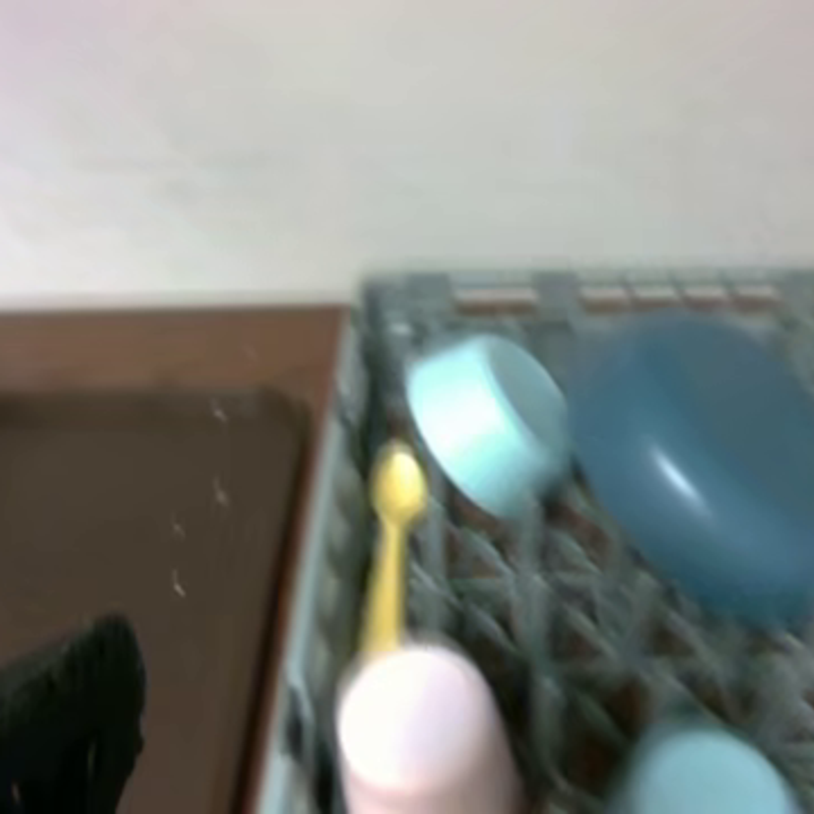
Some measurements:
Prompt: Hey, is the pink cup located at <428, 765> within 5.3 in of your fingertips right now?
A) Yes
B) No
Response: B

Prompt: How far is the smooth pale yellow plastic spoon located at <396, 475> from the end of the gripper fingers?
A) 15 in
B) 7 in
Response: A

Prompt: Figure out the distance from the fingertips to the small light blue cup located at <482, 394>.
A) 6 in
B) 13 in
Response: B

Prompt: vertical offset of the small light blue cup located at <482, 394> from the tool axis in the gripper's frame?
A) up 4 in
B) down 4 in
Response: B

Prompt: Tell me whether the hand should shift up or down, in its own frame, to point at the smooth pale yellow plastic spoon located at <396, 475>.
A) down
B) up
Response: A

